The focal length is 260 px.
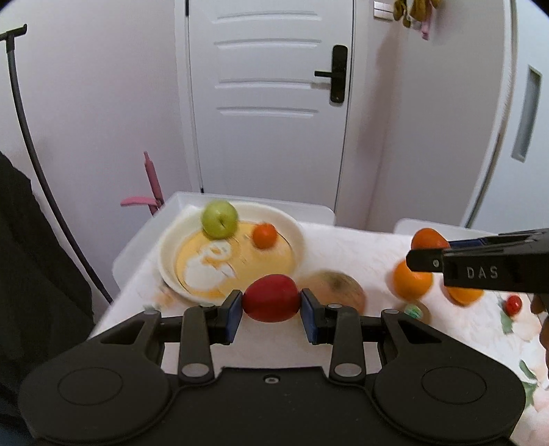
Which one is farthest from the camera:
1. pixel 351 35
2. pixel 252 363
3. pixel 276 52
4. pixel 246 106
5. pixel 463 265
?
pixel 246 106

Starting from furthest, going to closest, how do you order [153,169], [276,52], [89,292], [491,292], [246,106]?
[246,106] > [276,52] > [89,292] > [153,169] > [491,292]

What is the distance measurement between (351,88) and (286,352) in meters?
1.105

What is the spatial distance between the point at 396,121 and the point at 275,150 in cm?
60.1

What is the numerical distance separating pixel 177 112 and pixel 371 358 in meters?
1.296

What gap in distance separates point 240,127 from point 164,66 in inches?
19.19

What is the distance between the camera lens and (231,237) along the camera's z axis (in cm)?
38.1

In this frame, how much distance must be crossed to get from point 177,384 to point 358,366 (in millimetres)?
49

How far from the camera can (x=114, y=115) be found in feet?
2.419

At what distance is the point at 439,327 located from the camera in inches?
9.96

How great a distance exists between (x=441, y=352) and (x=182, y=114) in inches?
54.59

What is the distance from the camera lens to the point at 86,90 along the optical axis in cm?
57.5

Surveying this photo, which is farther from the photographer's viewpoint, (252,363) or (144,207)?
(144,207)

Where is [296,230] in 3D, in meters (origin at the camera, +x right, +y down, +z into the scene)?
(0.031, 0.010, 0.361)

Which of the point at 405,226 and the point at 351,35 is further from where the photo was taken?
the point at 351,35

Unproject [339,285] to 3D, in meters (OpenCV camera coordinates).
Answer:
(0.063, 0.060, 0.240)

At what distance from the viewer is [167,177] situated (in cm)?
118.4

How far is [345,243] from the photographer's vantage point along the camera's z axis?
0.382m

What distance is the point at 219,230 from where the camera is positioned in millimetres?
355

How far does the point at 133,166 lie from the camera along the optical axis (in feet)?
2.986

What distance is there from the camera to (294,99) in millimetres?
1090

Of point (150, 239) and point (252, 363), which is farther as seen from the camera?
point (150, 239)

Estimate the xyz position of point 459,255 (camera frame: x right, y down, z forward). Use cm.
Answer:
(9.6, 1.6, 10.8)
